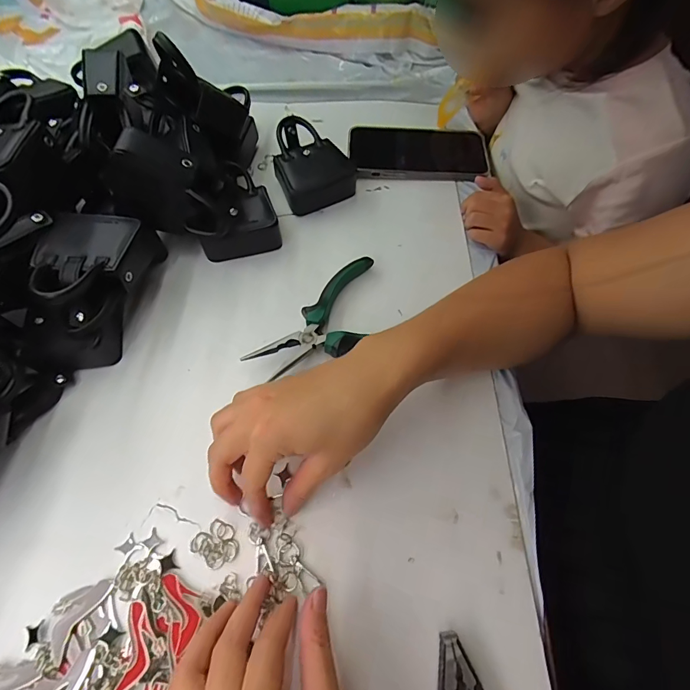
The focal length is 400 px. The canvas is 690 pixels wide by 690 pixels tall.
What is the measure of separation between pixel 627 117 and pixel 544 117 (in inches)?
2.68

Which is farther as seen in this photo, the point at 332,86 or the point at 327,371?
the point at 332,86

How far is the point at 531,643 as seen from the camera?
0.26 m

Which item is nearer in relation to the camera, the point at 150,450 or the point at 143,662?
the point at 143,662

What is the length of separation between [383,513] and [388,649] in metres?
0.08

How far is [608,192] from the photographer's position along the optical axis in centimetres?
38.1

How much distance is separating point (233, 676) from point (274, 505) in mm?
102

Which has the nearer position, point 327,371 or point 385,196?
point 327,371

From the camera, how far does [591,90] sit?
37.1 cm

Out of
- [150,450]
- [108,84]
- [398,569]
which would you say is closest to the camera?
[398,569]

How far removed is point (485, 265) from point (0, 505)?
0.46 meters

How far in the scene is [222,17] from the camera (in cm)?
57.3

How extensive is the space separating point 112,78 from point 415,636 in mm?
512

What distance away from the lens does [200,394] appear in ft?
1.10

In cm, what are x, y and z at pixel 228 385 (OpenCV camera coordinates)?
(-9.8, 3.4, 33.8)

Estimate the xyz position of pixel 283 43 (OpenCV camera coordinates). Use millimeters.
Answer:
(-87, -429, 572)

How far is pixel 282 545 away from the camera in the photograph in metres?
0.28

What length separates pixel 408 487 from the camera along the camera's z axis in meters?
0.30

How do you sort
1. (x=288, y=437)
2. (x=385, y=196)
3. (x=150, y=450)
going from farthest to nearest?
(x=385, y=196), (x=150, y=450), (x=288, y=437)

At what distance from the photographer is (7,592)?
27.0 cm

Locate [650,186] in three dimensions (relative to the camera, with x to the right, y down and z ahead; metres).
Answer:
(0.277, -0.143, 0.364)

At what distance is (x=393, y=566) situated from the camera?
0.28 m

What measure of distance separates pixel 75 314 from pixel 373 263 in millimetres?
259
